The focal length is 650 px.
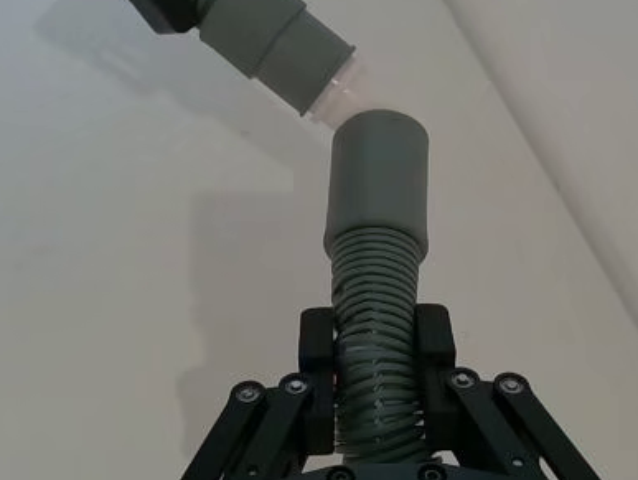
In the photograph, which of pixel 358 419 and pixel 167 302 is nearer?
pixel 358 419

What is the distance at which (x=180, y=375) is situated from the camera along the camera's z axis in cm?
22.7

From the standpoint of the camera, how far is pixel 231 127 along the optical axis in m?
0.281

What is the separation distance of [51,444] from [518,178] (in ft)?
0.782

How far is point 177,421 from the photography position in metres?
0.220

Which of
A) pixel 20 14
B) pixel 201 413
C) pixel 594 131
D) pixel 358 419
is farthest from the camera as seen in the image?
pixel 594 131

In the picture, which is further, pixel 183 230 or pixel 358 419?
pixel 183 230

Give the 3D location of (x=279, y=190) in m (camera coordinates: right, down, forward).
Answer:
(-0.016, -0.020, 0.274)

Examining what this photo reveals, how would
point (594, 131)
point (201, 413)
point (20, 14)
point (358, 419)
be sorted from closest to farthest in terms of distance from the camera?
point (358, 419)
point (201, 413)
point (20, 14)
point (594, 131)

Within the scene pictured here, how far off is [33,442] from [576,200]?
10.75 inches

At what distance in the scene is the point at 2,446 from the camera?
202mm

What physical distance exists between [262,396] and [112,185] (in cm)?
13.6

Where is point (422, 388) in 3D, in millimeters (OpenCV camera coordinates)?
(25, 35, 151)

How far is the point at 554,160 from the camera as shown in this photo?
348mm

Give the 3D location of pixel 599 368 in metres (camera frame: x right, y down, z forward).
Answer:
(0.126, 0.058, 0.283)

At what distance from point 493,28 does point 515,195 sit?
0.119 meters

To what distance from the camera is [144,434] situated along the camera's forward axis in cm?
21.5

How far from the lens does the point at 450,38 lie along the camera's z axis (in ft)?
1.161

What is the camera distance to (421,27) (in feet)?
1.151

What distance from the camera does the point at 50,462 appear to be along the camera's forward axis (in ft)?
0.667

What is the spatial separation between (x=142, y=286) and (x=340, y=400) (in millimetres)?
110

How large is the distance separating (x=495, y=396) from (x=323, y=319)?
0.047m

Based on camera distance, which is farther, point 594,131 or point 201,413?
point 594,131
